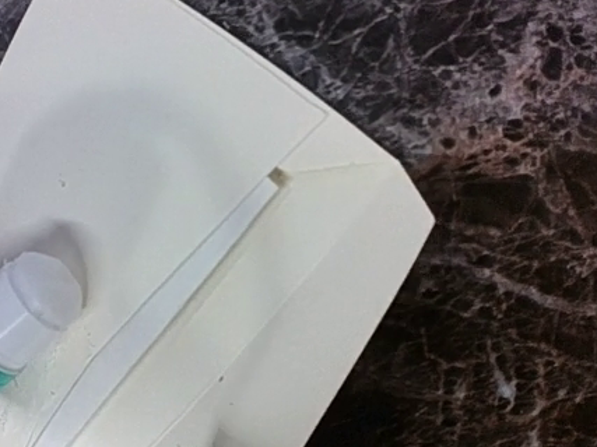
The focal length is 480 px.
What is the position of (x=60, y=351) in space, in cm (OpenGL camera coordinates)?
(-6.2, -3.4, -11.3)

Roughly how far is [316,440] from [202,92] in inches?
2.99

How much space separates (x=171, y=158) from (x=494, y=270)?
2.64 inches

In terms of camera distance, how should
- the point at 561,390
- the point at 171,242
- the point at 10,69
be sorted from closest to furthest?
the point at 561,390
the point at 171,242
the point at 10,69

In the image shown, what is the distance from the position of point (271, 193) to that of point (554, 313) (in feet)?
0.185

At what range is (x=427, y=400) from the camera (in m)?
0.085

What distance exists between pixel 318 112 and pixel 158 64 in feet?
0.126

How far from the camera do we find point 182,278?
0.097 m

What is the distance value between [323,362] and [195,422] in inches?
1.32

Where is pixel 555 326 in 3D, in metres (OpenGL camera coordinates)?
(0.046, -0.018, -0.076)

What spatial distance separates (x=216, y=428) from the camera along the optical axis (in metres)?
0.095

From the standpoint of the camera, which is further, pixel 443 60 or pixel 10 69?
pixel 10 69

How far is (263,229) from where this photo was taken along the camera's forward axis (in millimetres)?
91

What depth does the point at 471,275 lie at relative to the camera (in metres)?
0.081

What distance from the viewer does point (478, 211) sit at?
0.080m

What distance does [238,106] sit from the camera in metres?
0.092

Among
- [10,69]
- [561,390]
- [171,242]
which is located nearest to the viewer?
[561,390]

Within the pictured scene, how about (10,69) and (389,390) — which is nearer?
(389,390)

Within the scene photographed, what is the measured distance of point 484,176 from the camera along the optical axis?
79 millimetres

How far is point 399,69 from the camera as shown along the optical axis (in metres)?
0.083

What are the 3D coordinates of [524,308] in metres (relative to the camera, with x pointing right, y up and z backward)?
(0.040, -0.015, -0.078)

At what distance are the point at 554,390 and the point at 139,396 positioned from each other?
0.089 meters
